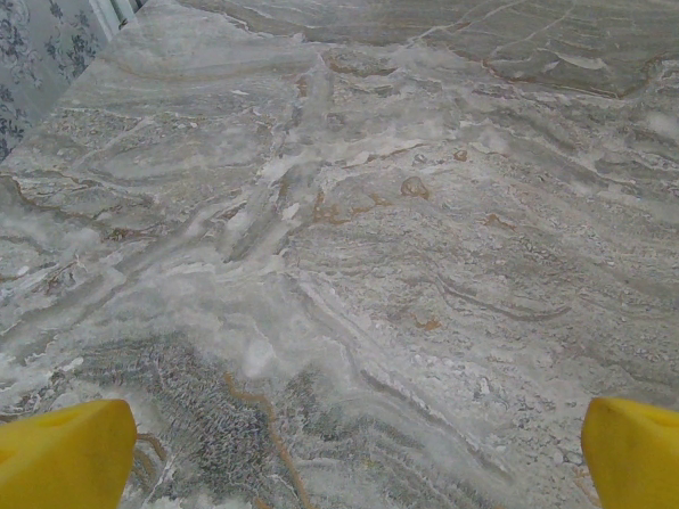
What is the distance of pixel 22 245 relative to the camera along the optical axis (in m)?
0.218

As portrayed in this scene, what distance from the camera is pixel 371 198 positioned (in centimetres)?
21.7

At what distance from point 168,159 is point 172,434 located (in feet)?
0.502

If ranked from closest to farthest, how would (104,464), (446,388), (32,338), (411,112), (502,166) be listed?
(104,464), (446,388), (32,338), (502,166), (411,112)

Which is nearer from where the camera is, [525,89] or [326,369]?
[326,369]

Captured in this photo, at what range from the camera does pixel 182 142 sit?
25.8 centimetres

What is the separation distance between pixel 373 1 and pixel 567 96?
0.180m

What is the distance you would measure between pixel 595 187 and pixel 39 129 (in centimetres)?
32.0

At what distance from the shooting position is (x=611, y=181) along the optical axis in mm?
210

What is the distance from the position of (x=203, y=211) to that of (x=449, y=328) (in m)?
0.130

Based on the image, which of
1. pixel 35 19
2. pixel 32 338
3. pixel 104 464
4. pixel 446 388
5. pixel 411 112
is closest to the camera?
pixel 104 464

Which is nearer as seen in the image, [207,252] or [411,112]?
[207,252]

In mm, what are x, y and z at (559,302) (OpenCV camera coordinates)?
(87, 19, 173)

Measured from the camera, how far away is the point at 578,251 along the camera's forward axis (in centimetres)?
18.7

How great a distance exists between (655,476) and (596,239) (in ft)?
0.459

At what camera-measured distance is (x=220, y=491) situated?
14.2 centimetres

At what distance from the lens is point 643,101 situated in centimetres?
24.6

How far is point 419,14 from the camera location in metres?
0.333

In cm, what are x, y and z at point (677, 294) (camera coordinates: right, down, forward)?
(13.2, 1.6, 17.0)

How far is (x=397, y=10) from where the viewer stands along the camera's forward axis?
13.34 inches

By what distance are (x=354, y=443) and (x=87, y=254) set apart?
0.152 m

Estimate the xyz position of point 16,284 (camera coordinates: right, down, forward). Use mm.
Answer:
(-146, 13, 203)

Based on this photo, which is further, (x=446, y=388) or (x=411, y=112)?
(x=411, y=112)
